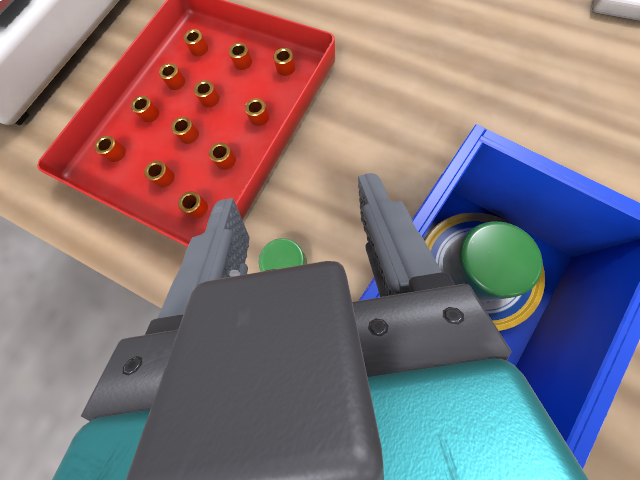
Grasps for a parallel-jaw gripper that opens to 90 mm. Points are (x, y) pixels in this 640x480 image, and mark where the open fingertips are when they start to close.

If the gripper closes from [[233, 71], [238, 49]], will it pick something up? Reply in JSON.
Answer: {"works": true}

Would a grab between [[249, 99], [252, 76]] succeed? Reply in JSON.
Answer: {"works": false, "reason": "misses"}

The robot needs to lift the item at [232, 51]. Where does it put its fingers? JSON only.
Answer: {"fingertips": [[225, 67], [258, 54]]}

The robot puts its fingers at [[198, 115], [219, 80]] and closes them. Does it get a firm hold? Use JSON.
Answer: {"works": true}

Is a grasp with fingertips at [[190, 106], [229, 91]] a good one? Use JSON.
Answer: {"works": true}

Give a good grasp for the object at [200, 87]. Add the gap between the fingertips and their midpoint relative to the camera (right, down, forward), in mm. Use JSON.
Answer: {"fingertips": [[193, 106], [225, 88]], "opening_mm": 46, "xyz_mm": [-141, -181, 363]}

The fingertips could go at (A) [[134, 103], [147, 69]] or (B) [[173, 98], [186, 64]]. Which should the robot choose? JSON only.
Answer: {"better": "B", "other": "misses"}

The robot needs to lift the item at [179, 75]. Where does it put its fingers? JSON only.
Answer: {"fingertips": [[160, 90], [190, 71]]}

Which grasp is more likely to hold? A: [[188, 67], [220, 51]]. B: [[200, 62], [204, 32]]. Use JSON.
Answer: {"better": "B", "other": "misses"}

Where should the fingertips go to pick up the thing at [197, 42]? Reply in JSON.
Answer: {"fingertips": [[182, 55], [214, 40]]}

